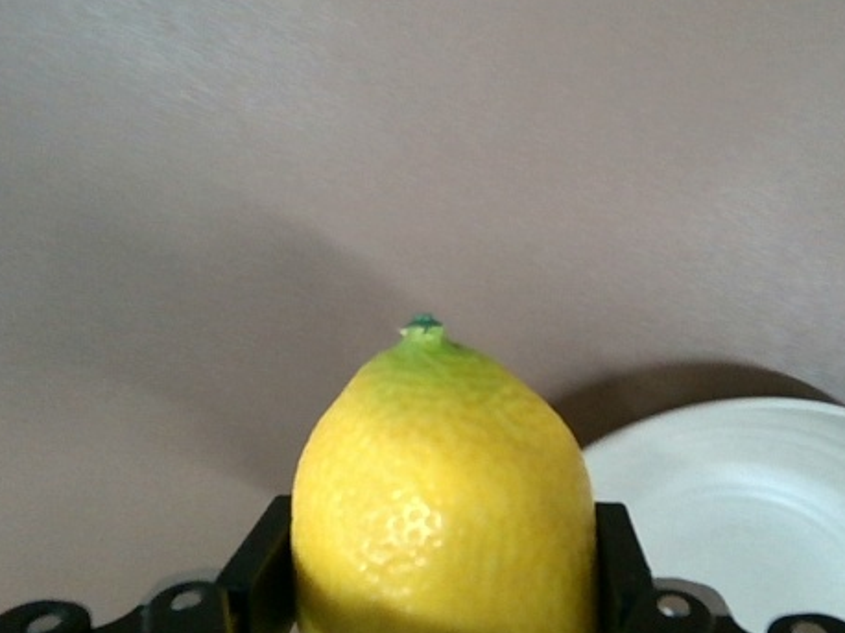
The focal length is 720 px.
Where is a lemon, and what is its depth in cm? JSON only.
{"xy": [445, 510], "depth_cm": 11.6}
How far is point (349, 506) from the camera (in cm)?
11.9
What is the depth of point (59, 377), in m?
0.23
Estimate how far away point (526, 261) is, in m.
0.23
